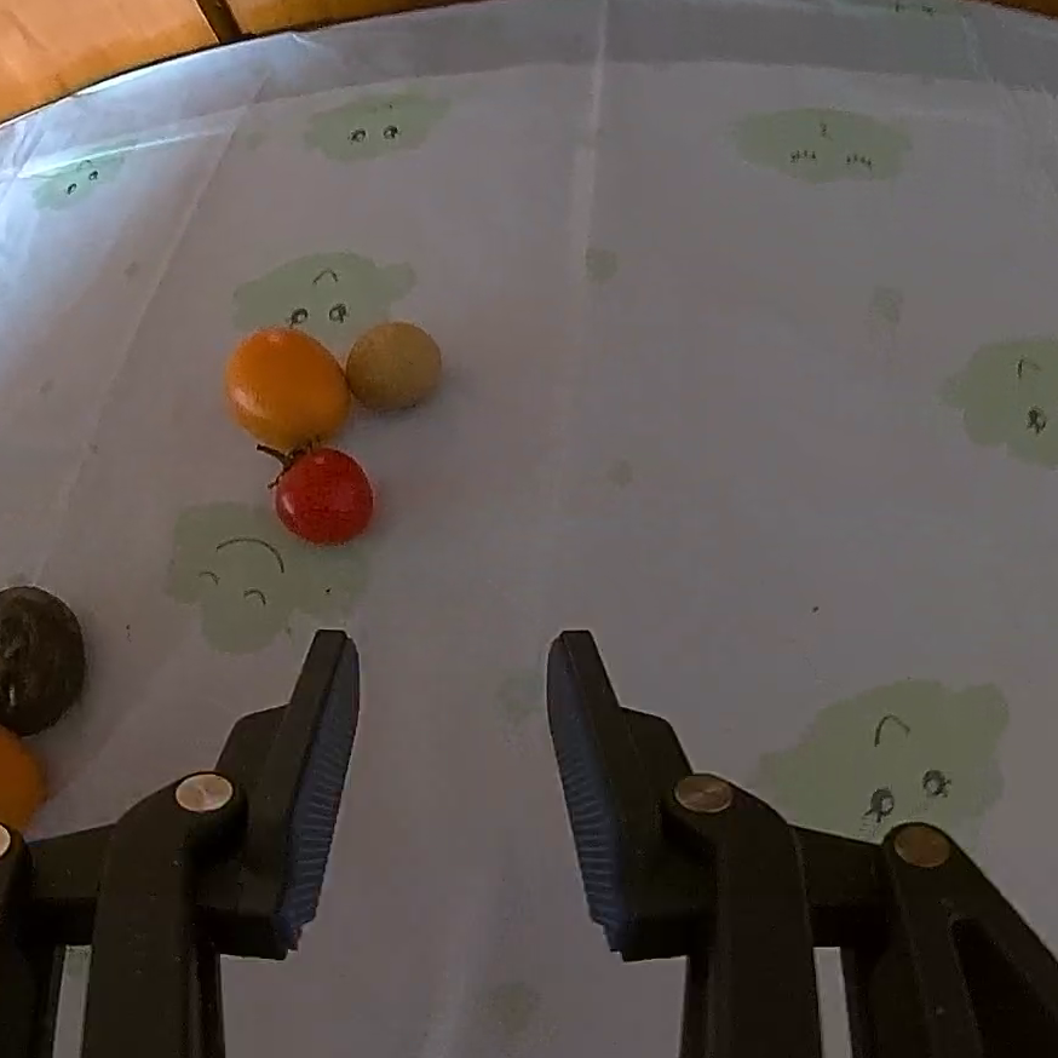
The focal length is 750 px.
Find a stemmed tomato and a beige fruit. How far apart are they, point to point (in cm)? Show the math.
Stemmed tomato: at (323, 495), depth ≈ 19.1 cm
Beige fruit: at (392, 366), depth ≈ 20.5 cm
Offset in the image plane ≈ 3.9 cm
Depth offset = 20.5 - 19.1 = 1.4 cm
Straight-line distance = sqrt(offset in the image plane^2 + depth offset^2) = sqrt(3.9^2 + 1.4^2) = 4.1 cm
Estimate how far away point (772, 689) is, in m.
0.16
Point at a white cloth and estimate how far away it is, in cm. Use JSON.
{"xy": [832, 384], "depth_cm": 18.8}
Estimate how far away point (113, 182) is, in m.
0.32
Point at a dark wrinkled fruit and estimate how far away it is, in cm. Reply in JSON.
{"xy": [27, 659], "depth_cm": 18.3}
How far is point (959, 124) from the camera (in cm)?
21.9
